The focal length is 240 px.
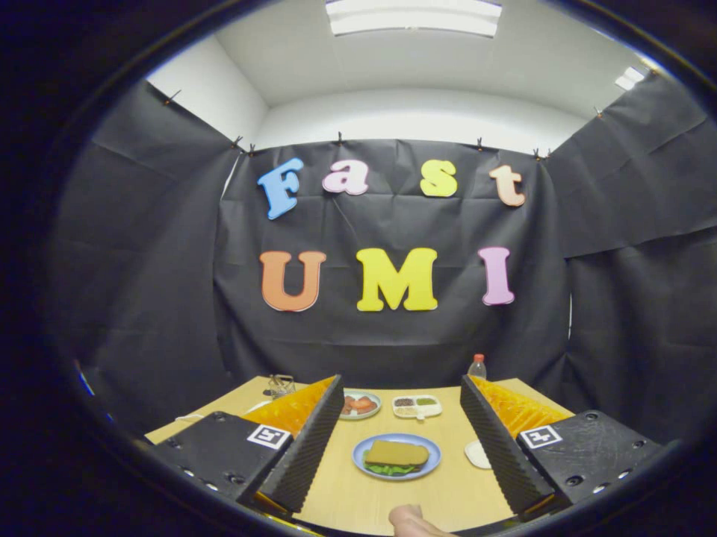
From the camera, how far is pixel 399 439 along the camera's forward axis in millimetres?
450

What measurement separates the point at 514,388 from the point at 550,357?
39.5cm

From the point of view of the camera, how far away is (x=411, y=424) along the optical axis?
560 mm

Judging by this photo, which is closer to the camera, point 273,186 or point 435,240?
point 435,240

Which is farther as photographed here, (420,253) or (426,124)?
(426,124)

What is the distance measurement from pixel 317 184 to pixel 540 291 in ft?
4.167

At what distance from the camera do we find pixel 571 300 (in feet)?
2.701

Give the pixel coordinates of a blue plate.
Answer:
[361, 460]

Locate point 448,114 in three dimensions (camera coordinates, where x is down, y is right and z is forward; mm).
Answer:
(-1154, 498, 1154)

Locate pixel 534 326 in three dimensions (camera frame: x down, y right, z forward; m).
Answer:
(0.324, 0.823, 0.891)

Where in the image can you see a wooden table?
(345, 496)

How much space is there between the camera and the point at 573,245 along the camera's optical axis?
2.664 ft

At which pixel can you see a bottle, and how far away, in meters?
(477,366), 0.609 meters

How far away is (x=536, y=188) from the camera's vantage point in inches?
37.92

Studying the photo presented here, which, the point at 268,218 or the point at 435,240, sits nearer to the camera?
the point at 435,240

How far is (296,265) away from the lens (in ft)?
3.598

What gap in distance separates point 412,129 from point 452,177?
45.9 centimetres

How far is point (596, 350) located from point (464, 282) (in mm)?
766

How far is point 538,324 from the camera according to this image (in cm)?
88.3

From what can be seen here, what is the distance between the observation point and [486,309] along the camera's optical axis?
95.6 centimetres
